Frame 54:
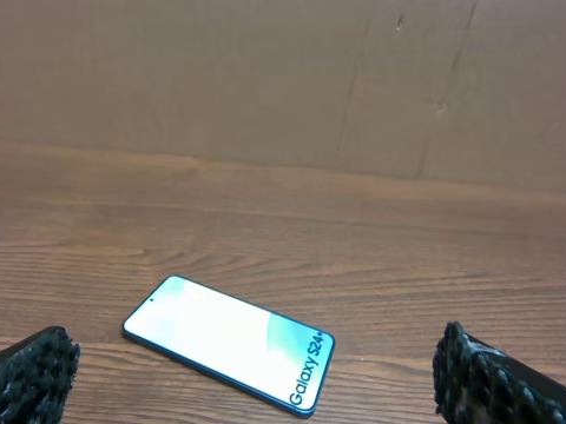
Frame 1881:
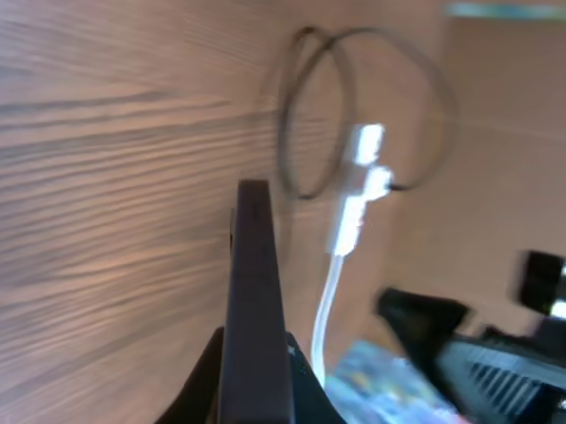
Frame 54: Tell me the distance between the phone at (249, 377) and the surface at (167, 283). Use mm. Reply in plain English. ~116 millimeters
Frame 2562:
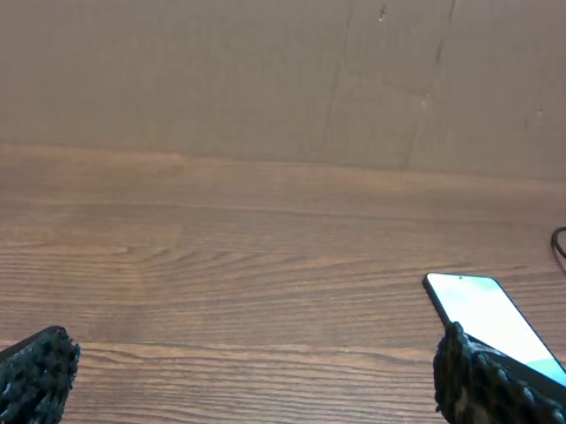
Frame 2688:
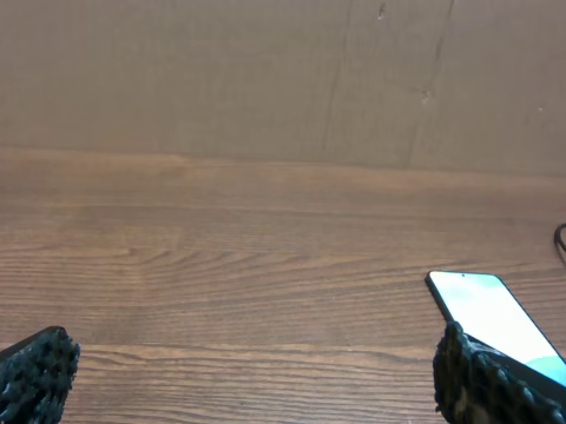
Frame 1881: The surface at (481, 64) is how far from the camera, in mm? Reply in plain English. Somewhere near 830 millimeters.
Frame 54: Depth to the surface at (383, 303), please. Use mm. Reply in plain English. It's about 372 millimeters away.
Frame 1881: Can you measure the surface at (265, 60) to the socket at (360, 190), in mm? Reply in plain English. Around 270 millimeters.
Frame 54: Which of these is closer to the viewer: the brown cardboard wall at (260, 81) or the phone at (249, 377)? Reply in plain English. The phone is closest.
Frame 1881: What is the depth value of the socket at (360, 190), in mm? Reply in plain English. Around 563 millimeters.
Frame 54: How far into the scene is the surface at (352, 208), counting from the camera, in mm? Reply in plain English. Approximately 529 millimeters.
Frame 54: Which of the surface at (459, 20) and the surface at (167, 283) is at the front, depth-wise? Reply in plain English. Looks like the surface at (167, 283).
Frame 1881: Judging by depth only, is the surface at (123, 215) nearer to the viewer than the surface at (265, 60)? Yes
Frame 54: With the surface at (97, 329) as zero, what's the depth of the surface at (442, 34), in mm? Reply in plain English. My estimate is 262 millimeters.
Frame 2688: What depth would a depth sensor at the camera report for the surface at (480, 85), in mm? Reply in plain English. Looks like 607 millimeters.
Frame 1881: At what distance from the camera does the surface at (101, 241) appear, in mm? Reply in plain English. About 255 millimeters.
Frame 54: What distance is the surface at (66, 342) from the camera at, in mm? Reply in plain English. Depth: 90 millimeters.
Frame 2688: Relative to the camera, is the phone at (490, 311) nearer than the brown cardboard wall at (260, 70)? Yes
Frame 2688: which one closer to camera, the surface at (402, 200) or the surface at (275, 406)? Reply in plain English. Going with the surface at (275, 406).
